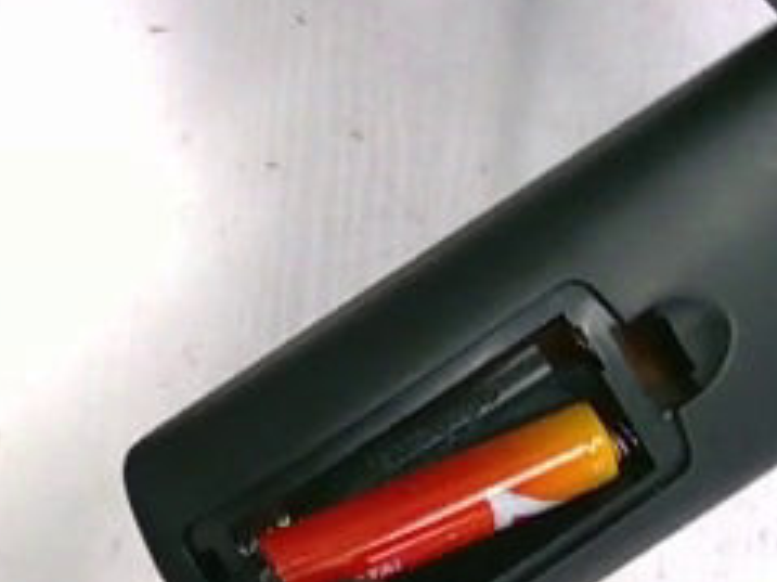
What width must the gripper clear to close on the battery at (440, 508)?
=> 1 centimetre.
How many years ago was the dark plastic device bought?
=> The photo can't tell me when it was bought.
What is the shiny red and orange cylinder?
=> A battery
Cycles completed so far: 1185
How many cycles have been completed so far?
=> So far, 1185 cycles have been completed.
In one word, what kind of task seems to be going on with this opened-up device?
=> Maintenance
